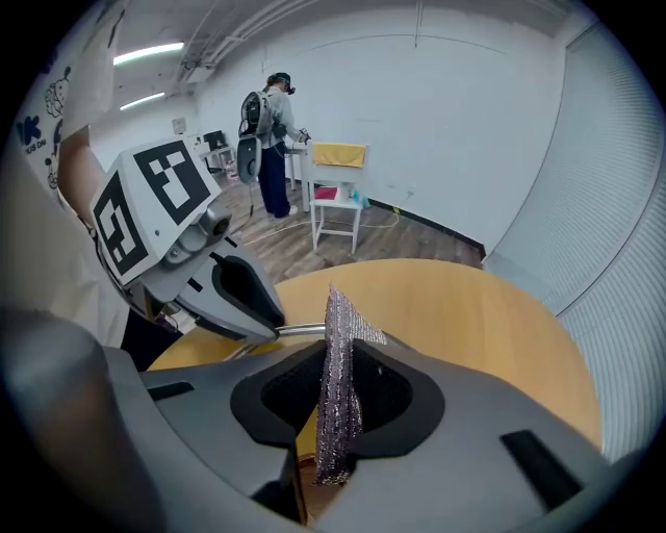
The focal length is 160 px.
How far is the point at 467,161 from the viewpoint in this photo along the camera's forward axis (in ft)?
3.541

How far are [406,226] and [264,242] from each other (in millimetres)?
1559

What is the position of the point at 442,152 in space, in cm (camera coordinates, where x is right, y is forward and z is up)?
(101.8, 118.6, 111.7)

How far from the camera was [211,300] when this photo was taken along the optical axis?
4.08 inches

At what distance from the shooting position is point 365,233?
1.590 meters

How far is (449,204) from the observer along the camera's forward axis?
146.9 centimetres

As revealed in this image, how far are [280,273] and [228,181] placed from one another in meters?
3.210

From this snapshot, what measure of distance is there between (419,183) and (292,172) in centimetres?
182.7

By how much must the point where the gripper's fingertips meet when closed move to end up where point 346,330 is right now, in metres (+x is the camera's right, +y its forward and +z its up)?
(0.012, 0.003, 0.006)

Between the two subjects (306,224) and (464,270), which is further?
(306,224)

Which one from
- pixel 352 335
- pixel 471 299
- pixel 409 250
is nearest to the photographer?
pixel 352 335

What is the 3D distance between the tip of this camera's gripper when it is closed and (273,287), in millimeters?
108

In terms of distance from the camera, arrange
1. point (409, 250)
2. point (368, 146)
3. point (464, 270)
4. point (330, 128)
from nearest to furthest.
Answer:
1. point (464, 270)
2. point (368, 146)
3. point (409, 250)
4. point (330, 128)

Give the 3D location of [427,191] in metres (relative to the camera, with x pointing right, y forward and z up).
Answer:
(0.985, 1.540, 0.840)

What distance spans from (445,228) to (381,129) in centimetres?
136.0

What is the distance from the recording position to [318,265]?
125.7 cm

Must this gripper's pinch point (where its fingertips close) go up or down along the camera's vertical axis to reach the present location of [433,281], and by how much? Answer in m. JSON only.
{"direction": "up", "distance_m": 0.025}

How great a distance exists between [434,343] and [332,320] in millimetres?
156

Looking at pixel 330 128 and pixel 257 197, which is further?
pixel 257 197

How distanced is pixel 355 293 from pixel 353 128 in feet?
7.004

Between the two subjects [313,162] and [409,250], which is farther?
[409,250]

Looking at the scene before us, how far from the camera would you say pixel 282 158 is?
135.6cm

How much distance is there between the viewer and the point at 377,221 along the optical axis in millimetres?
1769

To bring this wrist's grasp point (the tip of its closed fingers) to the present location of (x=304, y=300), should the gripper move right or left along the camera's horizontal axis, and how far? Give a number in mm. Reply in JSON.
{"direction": "left", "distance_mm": 42}

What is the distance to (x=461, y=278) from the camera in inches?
10.11

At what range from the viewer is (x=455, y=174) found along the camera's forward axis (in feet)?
4.053

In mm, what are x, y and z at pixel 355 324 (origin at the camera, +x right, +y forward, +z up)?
(12, 115, -45)
